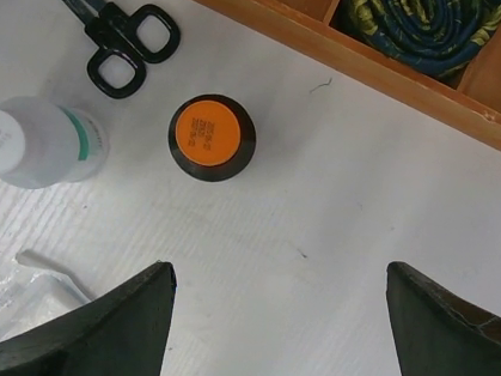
Distance, please: fingertips to the white bottle.
A. 130 mm B. 521 mm C. 260 mm D. 1044 mm
A. 130 mm
